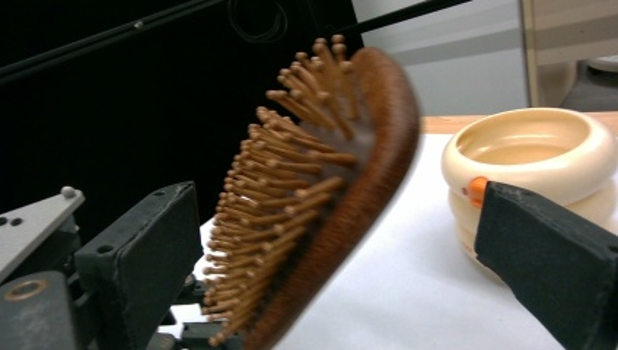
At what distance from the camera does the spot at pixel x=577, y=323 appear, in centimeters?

I'd estimate 6.5 cm.

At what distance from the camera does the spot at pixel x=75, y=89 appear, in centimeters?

I'd estimate 103.0 cm.

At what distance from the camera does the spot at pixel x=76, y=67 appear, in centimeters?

I'd estimate 101.8 cm.

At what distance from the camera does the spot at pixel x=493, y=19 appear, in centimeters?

I'd estimate 120.7 cm.

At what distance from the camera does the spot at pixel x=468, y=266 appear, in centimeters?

I'd estimate 26.1 cm.

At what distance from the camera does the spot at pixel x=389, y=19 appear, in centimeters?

I'd estimate 117.3 cm.

